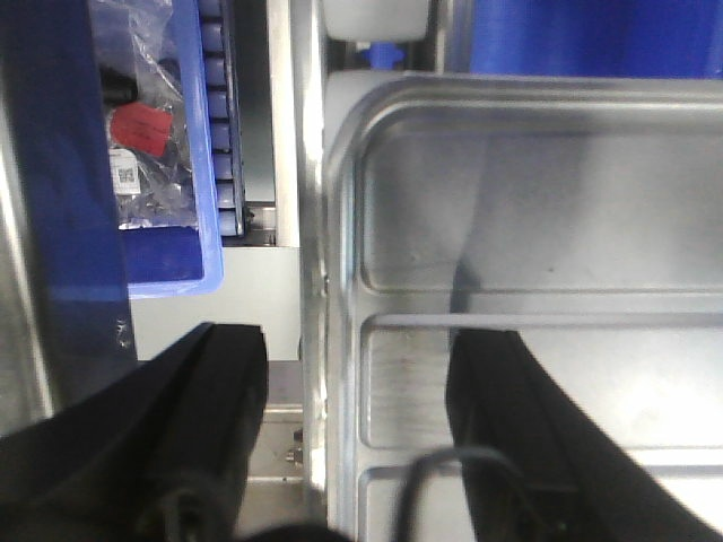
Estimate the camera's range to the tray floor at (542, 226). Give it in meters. approx. 0.126 meters
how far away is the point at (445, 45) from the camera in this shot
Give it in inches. approx. 6.6 inches
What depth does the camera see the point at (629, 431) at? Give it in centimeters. approx. 14.2 centimeters
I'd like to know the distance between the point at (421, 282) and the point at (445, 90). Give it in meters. approx. 0.043 meters
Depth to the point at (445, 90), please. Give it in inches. approx. 4.4 inches
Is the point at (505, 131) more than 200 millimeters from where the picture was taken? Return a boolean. false
